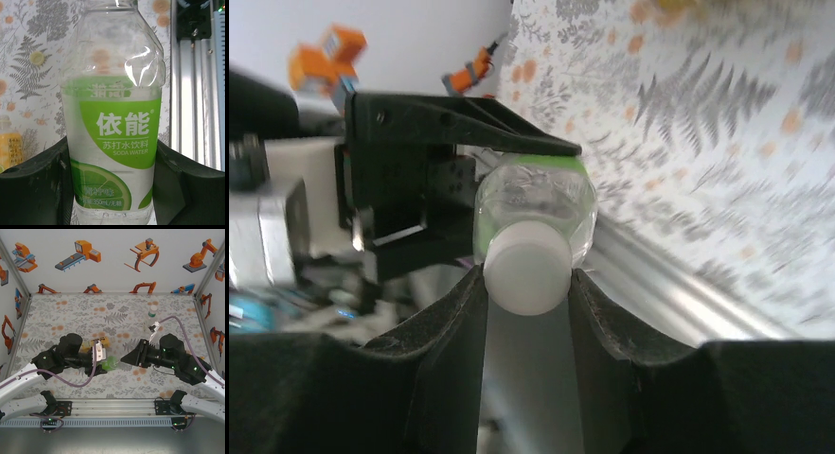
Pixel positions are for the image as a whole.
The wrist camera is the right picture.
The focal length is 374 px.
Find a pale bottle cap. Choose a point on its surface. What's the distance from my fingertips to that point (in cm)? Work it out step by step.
Where the fingertips would meet: at (529, 273), depth: about 14.9 cm
Pale bottle cap: at (525, 267), depth: about 12.9 cm
Forward = object depth - fingertip depth = 12.9 - 14.9 = -2.0 cm
Right of the fingertips: about -0.1 cm
Down from the fingertips: about -0.5 cm
Straight-line distance = sqrt(forward^2 + right^2 + down^2) = sqrt((-2.0)^2 + (-0.1)^2 + (-0.5)^2) = 2.1 cm
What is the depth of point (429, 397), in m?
0.061
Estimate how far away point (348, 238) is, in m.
0.243
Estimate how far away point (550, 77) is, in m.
0.591
